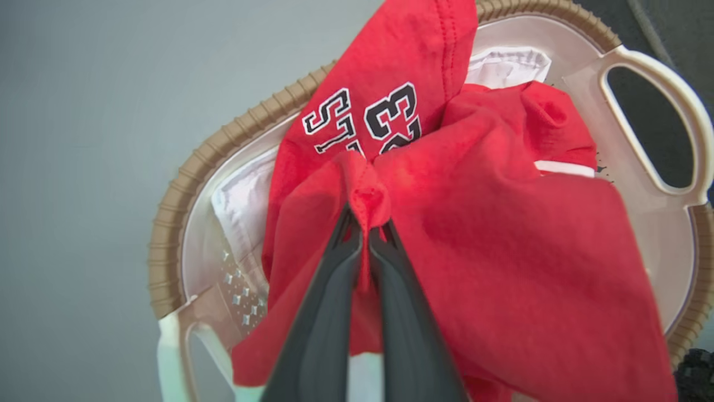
<question>I need to know which is nearer the camera, point x=114, y=362 or point x=274, y=132.</question>
<answer>Point x=274, y=132</answer>
<question>Can you tell if point x=124, y=338 is more than 20 inches away from the camera?</question>
<answer>No</answer>
<question>Where along the depth axis is point x=445, y=118, counting from the camera? No need to be exact.</question>
<answer>5 inches</answer>
<question>Does point x=83, y=203 fall at a range of less than 20 inches from the camera?</question>
<answer>Yes</answer>
<question>Is distance camera to point x=486, y=49 smaller than 13 inches?</question>
<answer>Yes</answer>
<question>If I'm looking through this camera, how far away is point x=192, y=32? No need to be exact.</question>
<answer>10 inches</answer>
<question>If I drew a straight line from point x=274, y=132 to point x=486, y=49, how long would it be? No need to be exact.</question>
<answer>6 inches</answer>
